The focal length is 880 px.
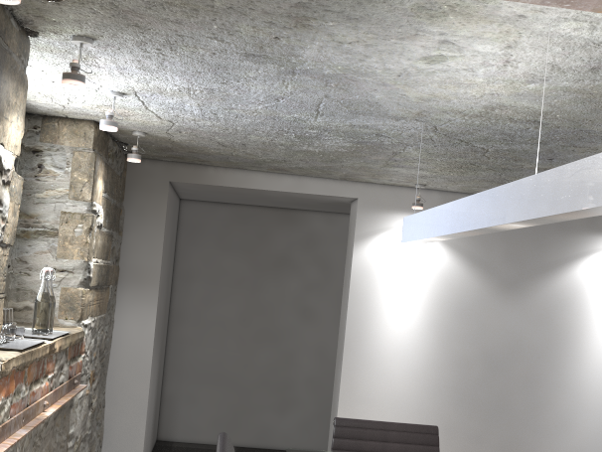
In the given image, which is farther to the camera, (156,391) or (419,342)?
(156,391)

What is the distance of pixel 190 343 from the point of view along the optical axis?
729 centimetres

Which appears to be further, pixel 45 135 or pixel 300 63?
pixel 45 135

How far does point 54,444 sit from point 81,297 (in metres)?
0.81

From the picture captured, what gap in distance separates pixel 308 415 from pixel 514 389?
1939mm

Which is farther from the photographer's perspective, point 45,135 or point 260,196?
point 260,196

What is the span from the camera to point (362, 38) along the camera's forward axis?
263cm

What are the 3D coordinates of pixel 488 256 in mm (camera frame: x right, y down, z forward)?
(1312, 217, 6151)

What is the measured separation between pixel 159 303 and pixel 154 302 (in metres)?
0.18

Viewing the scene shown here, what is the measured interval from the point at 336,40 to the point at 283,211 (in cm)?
477

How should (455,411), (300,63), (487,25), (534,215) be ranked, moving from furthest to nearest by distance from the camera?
(455,411), (300,63), (487,25), (534,215)

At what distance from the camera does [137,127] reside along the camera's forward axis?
4718 mm

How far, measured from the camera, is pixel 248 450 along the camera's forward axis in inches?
282

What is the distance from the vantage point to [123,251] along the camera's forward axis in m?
5.94

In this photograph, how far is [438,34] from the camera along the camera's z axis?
2.52m

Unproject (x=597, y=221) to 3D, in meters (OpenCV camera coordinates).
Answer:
(2.10, -0.03, 6.23)

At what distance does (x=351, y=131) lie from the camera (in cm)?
420

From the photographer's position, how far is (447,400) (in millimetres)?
6072

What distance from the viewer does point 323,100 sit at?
11.7 ft

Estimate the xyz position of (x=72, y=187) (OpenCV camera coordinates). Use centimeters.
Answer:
(-118, -20, 457)

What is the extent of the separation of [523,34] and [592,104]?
0.86m

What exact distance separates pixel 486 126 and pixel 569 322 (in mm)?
2886

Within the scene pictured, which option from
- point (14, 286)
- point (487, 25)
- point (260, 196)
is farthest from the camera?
point (260, 196)
